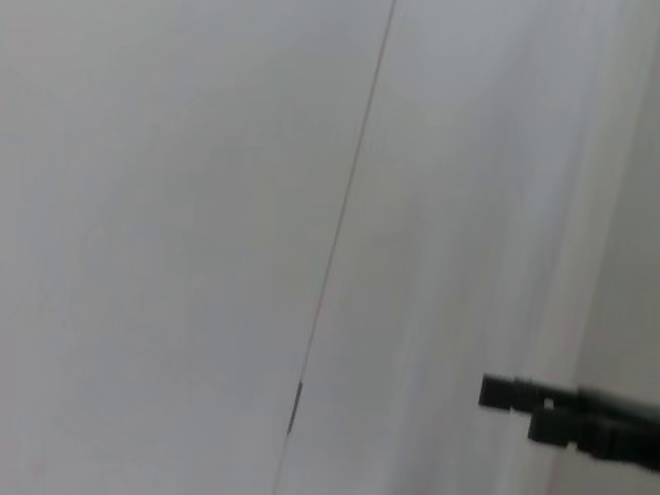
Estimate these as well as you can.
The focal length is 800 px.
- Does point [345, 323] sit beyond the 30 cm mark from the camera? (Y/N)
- Y
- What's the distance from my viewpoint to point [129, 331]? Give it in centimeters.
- Around 47.3 cm.
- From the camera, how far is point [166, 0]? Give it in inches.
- Approximately 17.4 in.
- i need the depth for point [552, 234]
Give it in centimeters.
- Somewhere near 122.4 cm.
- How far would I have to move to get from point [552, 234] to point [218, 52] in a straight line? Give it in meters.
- Around 0.845 m, point to point.
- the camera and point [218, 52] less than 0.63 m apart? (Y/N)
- Y
